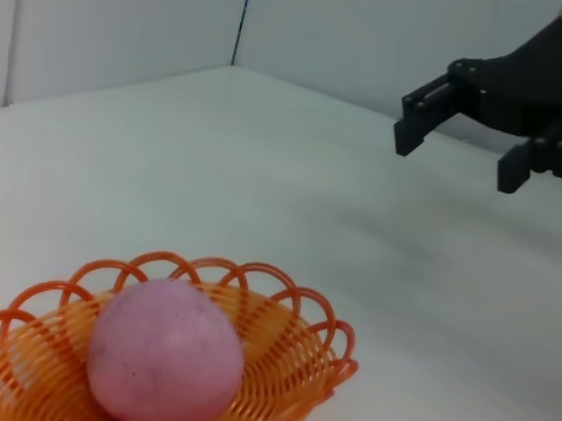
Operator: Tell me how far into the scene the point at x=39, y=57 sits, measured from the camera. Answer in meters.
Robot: 0.569 meters or so.
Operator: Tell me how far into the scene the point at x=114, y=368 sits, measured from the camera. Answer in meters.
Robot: 0.275 meters or so.
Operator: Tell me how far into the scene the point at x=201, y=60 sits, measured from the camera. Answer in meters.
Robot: 0.773 meters or so.
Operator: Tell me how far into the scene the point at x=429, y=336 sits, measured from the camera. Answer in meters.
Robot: 0.410 meters or so.
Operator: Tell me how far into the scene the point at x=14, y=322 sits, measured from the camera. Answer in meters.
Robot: 0.302 meters or so.
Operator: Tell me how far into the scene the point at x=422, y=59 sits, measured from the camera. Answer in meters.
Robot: 0.763 meters or so.
